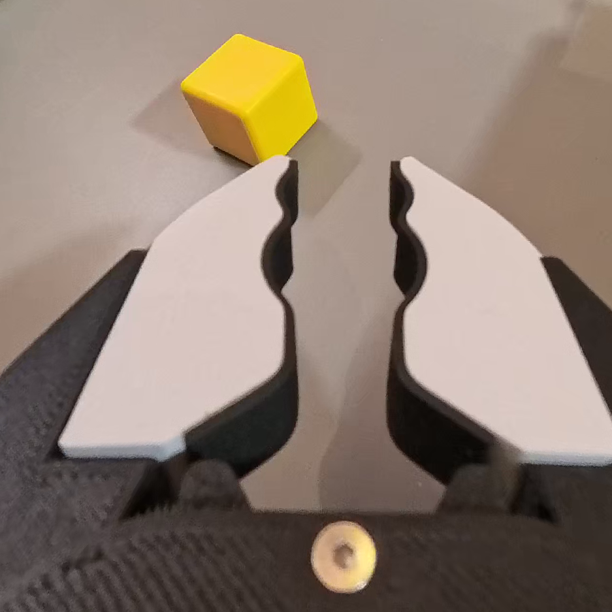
Input: In this picture, how far from the camera is point (468, 27)?
Output: 25.8 centimeters
Input: In this picture, how far from the camera is point (319, 172)?
Output: 23.9 centimeters
Input: In this picture, how far from the camera is point (72, 217)?
Output: 26.0 centimeters
Input: In this picture, how far from the camera is point (554, 330)?
Output: 8.1 centimeters
Input: In this picture, how far from the camera is point (393, 507)?
Output: 18.1 centimeters
